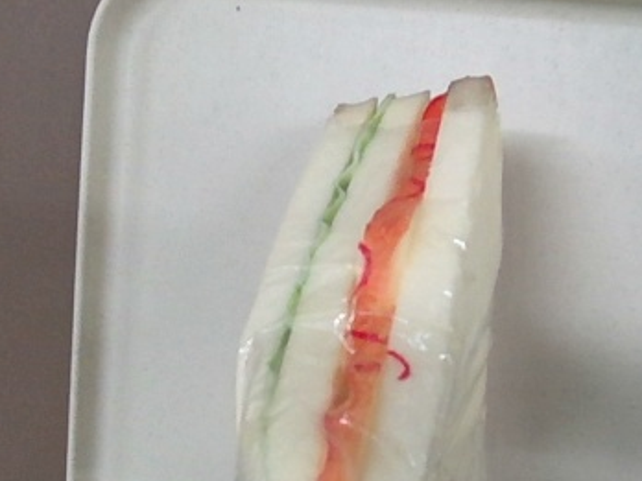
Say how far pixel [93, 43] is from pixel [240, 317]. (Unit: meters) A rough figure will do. 0.11
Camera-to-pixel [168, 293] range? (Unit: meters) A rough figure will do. 0.28
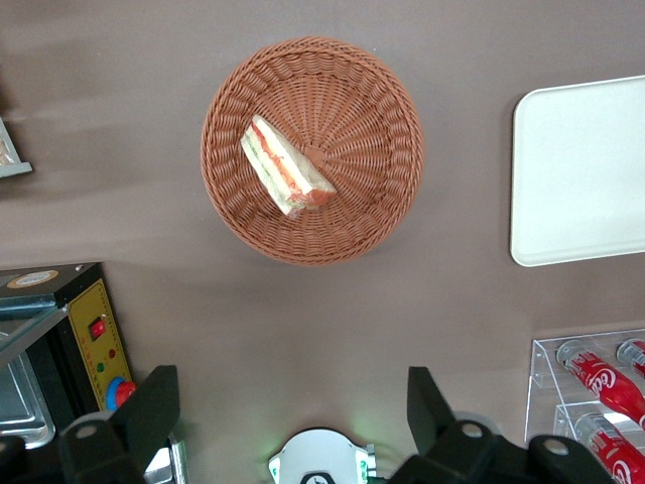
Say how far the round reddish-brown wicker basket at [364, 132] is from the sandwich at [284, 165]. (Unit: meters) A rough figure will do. 0.14
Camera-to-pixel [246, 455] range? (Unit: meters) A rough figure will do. 0.74
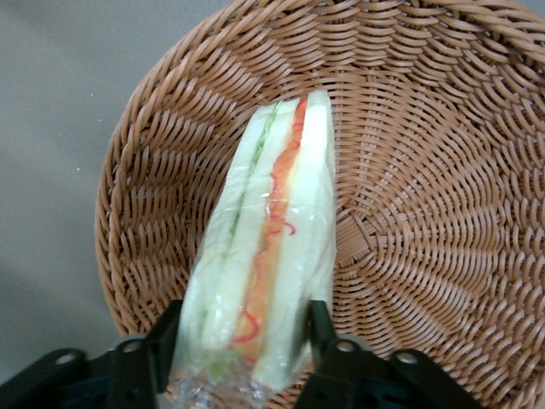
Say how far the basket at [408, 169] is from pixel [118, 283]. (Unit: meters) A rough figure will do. 0.19
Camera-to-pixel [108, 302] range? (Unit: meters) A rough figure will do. 0.20
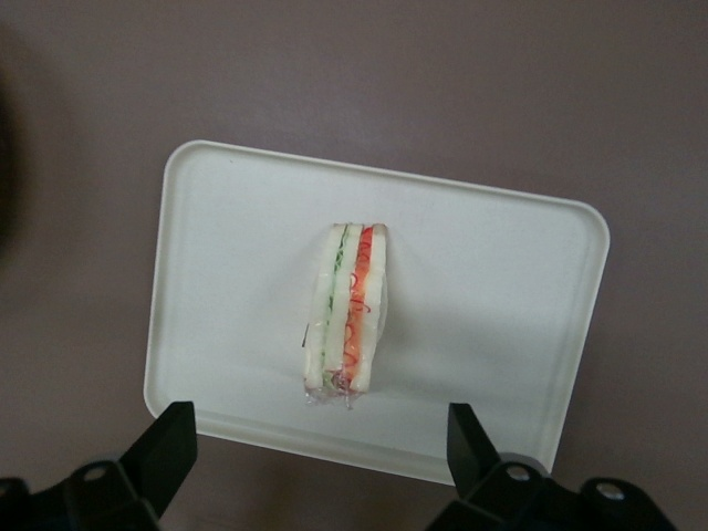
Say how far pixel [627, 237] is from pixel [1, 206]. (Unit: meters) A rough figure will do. 0.56
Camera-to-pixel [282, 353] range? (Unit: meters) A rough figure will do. 0.39
